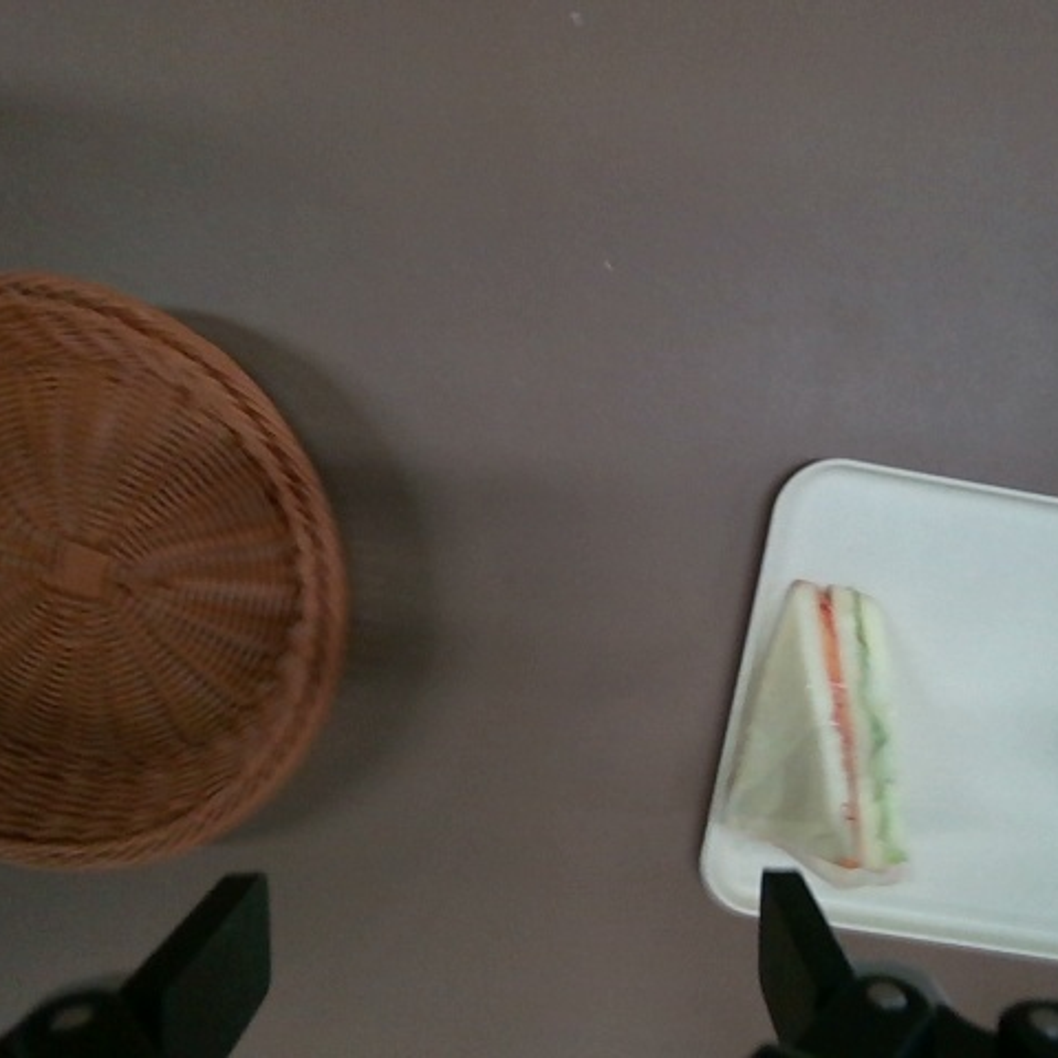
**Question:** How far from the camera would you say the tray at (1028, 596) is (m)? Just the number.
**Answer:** 0.471

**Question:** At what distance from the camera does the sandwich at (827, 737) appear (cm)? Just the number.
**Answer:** 45.7

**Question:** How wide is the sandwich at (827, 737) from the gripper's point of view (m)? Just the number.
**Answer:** 0.081

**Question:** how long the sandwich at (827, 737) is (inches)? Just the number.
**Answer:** 6.5

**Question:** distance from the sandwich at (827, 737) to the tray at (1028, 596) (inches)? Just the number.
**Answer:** 5.4

